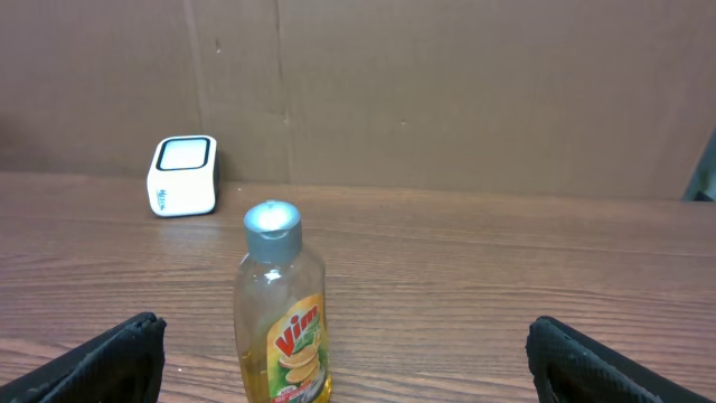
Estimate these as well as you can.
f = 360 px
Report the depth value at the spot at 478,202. 586 millimetres.
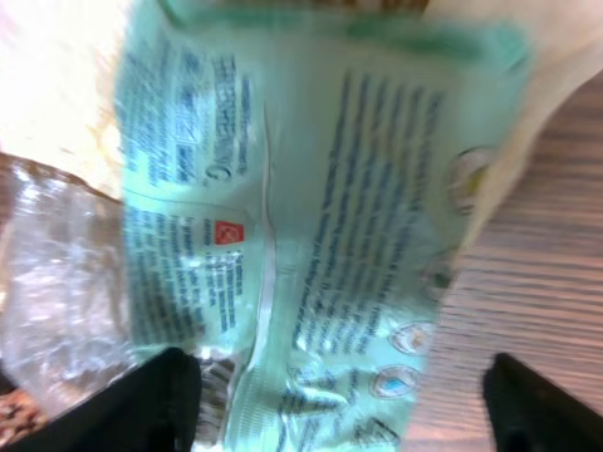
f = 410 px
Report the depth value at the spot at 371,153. 77 millimetres.
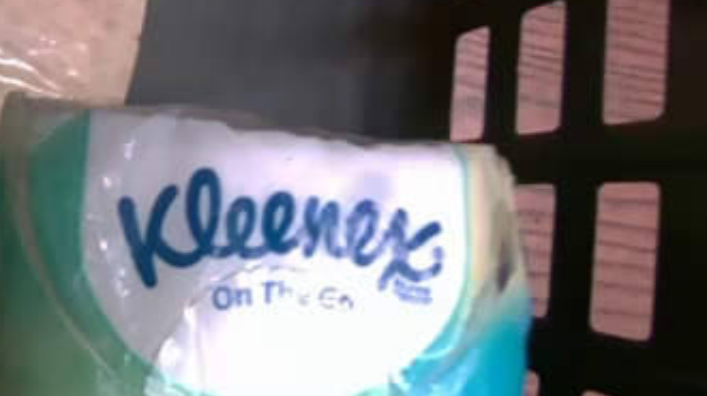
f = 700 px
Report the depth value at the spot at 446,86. 176 millimetres.
